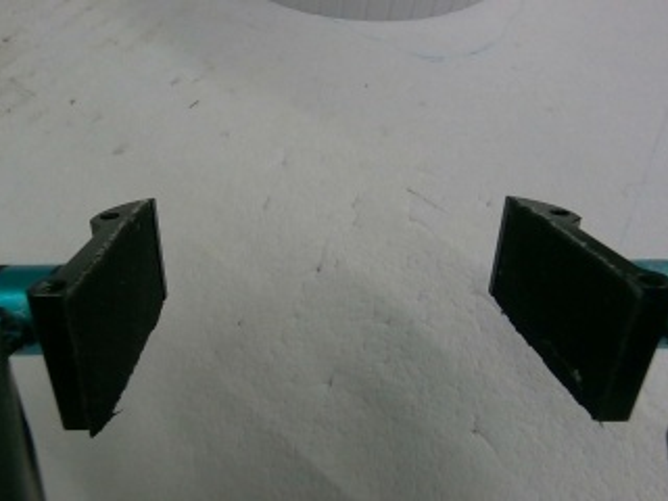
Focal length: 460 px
Need the closer of point (122, 251) and point (466, 82) to the camera.
Point (122, 251).
Estimate the true distance between point (24, 366) and point (284, 456). A rough figure will do.
6 centimetres.
Who is nearer to the camera, point (207, 78) or point (353, 443)?
Point (353, 443).
